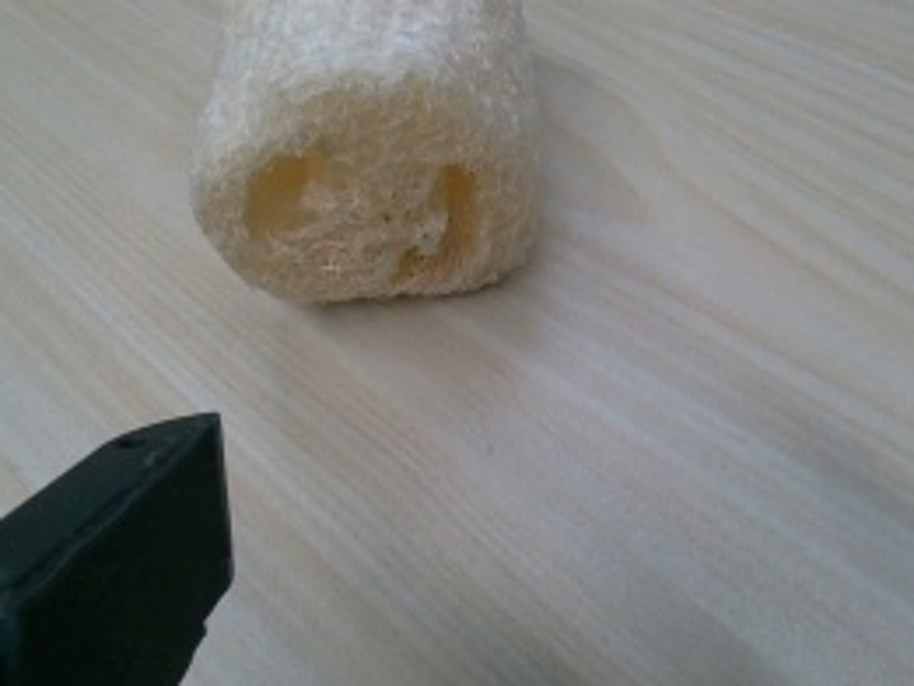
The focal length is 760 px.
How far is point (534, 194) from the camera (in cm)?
14.6
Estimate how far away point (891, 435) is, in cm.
14.9
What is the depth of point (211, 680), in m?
0.13
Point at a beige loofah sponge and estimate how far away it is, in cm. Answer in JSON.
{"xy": [365, 162], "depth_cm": 12.6}
